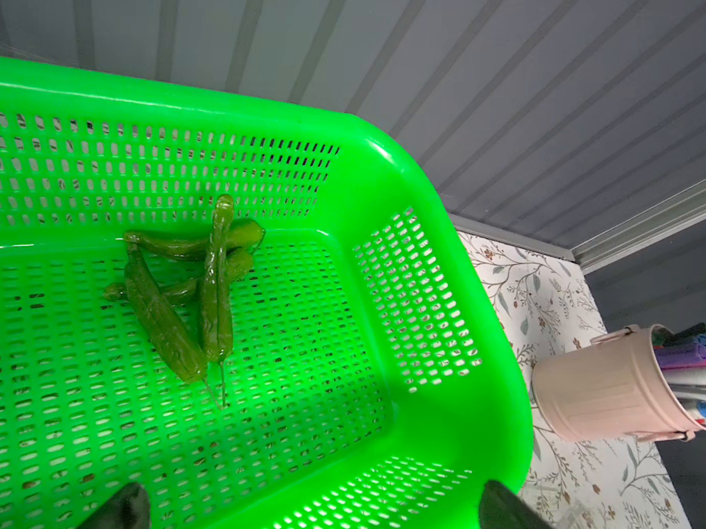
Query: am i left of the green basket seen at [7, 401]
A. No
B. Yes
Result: A
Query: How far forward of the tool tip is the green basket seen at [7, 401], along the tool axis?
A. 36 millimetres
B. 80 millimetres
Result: B
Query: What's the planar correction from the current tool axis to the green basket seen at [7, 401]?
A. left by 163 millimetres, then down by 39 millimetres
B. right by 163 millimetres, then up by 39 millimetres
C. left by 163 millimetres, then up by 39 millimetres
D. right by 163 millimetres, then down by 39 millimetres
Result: A
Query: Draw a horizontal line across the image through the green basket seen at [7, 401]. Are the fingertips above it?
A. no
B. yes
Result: A
